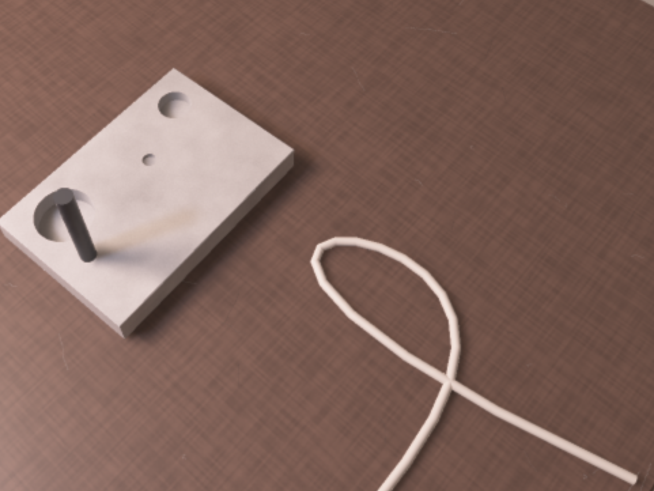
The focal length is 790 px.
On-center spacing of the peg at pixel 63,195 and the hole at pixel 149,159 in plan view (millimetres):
73 mm
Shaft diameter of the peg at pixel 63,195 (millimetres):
10 mm
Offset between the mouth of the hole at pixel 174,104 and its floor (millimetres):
9 mm
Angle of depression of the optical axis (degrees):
62°
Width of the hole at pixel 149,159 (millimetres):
9 mm
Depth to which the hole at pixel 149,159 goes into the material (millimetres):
4 mm
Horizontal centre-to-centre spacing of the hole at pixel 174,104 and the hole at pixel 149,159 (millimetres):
45 mm
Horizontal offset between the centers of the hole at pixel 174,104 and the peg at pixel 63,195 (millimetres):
117 mm
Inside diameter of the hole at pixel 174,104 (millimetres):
22 mm
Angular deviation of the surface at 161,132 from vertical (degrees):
90°
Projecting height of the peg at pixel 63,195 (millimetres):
66 mm
